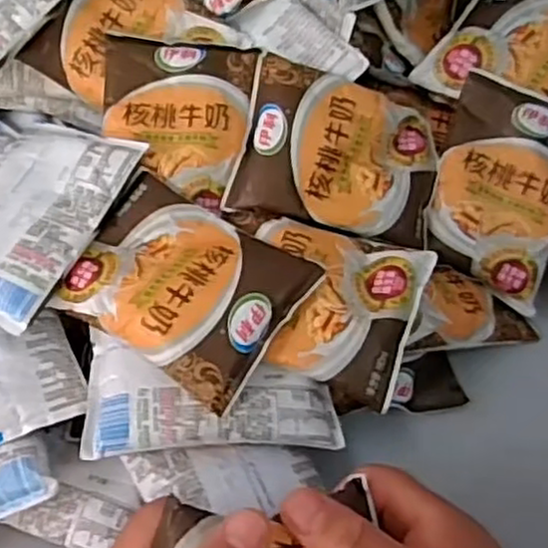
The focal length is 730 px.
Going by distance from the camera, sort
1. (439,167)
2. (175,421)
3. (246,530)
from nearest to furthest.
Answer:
(246,530) < (175,421) < (439,167)

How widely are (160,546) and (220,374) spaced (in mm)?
97

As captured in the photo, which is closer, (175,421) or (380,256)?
(175,421)

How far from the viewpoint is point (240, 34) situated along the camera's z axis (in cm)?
45.7

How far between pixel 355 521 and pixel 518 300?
22.5cm

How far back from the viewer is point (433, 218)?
1.476 feet

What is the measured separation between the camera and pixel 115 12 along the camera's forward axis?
1.470 ft

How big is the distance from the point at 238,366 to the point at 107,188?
0.130m

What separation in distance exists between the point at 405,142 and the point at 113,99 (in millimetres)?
183

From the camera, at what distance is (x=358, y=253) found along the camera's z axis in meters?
0.414

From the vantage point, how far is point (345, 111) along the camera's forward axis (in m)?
0.431

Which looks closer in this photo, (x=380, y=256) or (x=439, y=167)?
(x=380, y=256)

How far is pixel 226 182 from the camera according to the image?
43.4 centimetres

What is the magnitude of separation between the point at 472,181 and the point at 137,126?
20.7 cm

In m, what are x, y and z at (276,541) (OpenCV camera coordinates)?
(0.001, 0.104, 0.283)

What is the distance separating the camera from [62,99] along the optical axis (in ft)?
1.564

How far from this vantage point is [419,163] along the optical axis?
0.449 meters

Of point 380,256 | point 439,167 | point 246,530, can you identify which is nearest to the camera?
point 246,530

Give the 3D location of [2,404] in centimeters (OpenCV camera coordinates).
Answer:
(-13.7, 6.6, 36.3)

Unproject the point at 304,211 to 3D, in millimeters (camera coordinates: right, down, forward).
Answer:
(18, -37, 426)

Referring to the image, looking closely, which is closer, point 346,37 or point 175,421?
point 175,421

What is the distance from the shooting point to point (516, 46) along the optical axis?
0.458 m

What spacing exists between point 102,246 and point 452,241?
0.210 metres
